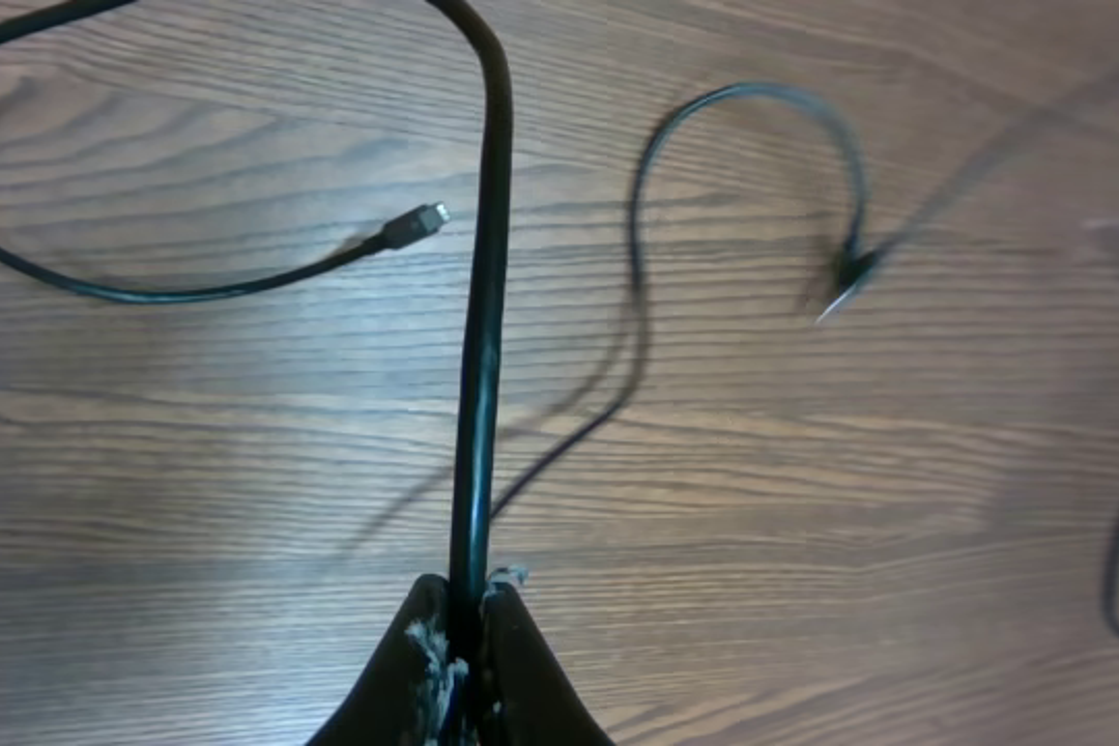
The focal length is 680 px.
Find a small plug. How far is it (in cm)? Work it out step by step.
Position in the image: (407, 228)
Endpoints: (383, 241), (446, 210)
Size in the image = √((446 − 383)² + (241 − 210)²) = 70 px
Actual size ≈ 3.3 cm
Depth = focal length × actual size / size in the image = 680 × 3.3 / 70 = 32.1 cm
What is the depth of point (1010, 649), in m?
0.460
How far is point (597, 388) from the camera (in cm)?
34.4
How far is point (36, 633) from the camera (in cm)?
26.8
